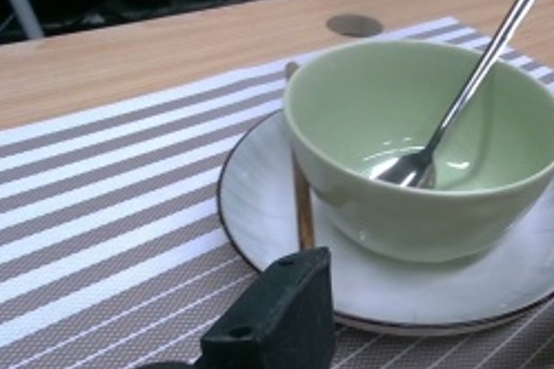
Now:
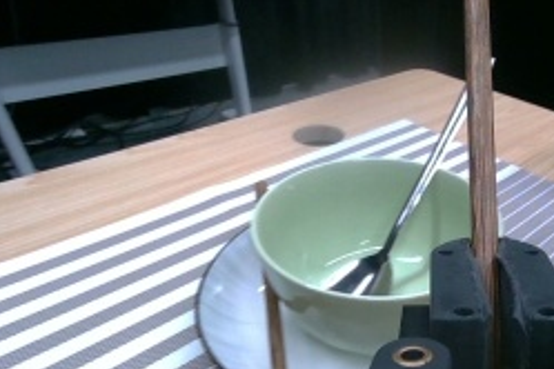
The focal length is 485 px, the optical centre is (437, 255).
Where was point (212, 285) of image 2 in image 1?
[236, 171]
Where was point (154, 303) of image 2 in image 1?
[173, 187]
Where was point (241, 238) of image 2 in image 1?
[268, 123]
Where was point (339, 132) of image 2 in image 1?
[377, 24]
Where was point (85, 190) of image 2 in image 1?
[100, 61]
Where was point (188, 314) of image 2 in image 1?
[209, 201]
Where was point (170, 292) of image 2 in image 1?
[190, 176]
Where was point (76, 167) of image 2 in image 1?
[90, 36]
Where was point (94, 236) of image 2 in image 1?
[109, 111]
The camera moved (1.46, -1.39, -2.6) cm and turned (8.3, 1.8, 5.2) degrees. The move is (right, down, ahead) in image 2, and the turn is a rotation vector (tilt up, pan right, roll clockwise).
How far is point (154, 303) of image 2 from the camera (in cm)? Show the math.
In image 1: (173, 187)
Lens distortion: small
With the camera's turn undone = (173, 187) rotated by (-8.3, -1.8, -5.2) degrees = (153, 282)
Shift in y = 282 − 303 = -21 px
Pixels from centre = 282 − 255 = 27 px
Depth = (focal length × move down − pixels from centre × move ahead) ÷ shift = (485 × (-1.39) − 27 × (-2.6)) ÷ (-21) = (-674.15 − (-70.2)) ÷ (-21) = -603.95 ÷ (-21) = 28.8 cm
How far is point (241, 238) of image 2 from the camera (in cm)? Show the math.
In image 1: (268, 123)
Lens distortion: small
With the camera's turn undone = (268, 123) rotated by (-8.3, -1.8, -5.2) degrees = (247, 211)
Shift in y = 211 − 238 = -27 px
Pixels from centre = 211 − 255 = -44 px
Depth = (focal length × move down − pixels from centre × move ahead) ÷ shift = (485 × (-1.39) − (-44) × (-2.6)) ÷ (-27) = (-674.15 − 114.4) ÷ (-27) = -788.55 ÷ (-27) = 29.2 cm
